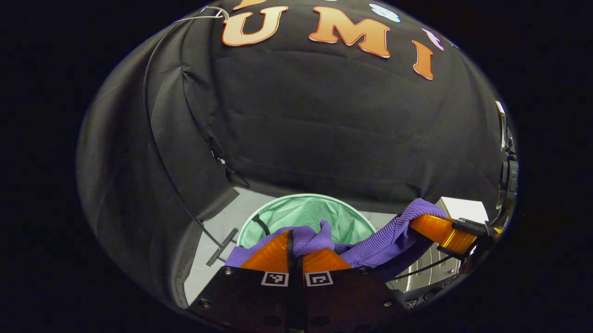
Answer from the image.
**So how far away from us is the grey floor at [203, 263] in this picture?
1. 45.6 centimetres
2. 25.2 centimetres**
1.

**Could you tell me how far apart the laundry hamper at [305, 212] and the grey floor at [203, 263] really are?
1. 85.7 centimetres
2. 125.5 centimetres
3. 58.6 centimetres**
3.

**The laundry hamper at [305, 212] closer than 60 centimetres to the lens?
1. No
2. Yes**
2.

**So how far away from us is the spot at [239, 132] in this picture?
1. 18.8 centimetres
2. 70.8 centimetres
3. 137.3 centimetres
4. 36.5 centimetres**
2.

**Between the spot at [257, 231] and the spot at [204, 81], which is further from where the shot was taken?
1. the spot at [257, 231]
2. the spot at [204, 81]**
2.

